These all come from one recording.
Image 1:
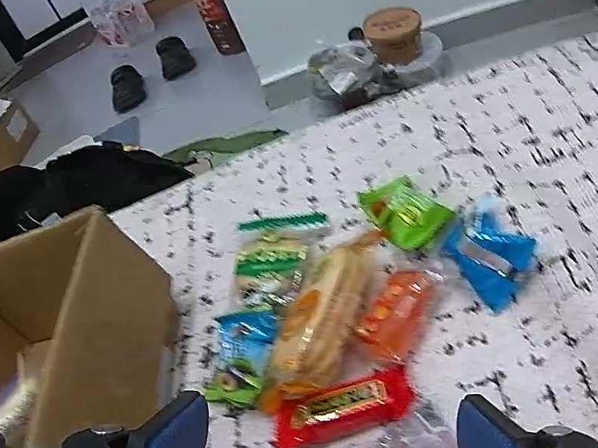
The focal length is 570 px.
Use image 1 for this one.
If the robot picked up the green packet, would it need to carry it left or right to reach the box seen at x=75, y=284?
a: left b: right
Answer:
a
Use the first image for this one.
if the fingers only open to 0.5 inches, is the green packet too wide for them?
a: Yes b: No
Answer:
a
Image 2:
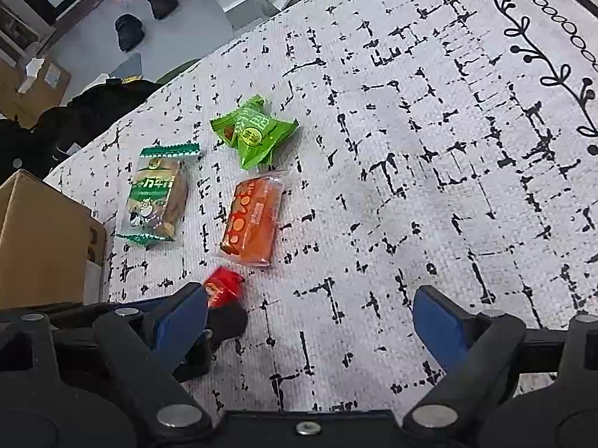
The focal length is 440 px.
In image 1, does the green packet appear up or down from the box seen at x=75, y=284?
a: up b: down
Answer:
a
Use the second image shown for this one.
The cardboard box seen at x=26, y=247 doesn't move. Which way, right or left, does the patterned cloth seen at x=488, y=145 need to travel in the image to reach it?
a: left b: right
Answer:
a
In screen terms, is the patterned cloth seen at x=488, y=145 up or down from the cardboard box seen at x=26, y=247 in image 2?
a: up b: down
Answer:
a
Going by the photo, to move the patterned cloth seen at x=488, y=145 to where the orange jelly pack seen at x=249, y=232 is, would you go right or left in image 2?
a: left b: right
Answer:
a
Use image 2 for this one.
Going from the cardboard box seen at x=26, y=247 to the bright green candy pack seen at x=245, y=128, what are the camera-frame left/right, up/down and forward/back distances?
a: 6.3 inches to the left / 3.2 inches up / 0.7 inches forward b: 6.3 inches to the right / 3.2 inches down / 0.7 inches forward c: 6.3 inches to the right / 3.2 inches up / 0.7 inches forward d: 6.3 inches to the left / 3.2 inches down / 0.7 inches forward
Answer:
c
